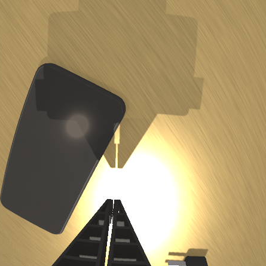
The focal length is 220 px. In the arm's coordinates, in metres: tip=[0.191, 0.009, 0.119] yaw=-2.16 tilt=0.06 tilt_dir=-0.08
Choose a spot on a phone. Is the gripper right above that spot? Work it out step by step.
Phone: at (58, 146)
Going straight down, the gripper lands at: (117, 185)
Error right in the image ≈ -0.042 m
Error up in the image ≈ 0.033 m
Image right, in the arm's axes = (cos(yaw), sin(yaw)) = (cos(-2.16), sin(-2.16)) = (-0.556, -0.831)
Image up, in the arm's axes = (-sin(yaw), cos(yaw)) = (0.831, -0.556)
Move = error right · image right + error up · image up = -0.042 · (-0.556, -0.831) + 0.033 · (0.831, -0.556) = (0.051, 0.017) m
New position = tip + move = (0.191, 0.009) + (0.051, 0.017) = (0.242, 0.026) m
Length of the move = √(0.051² + 0.017²) = 0.054 m
Lined up (within 0.02 m)? 0.054 ≥ 0.02, so no
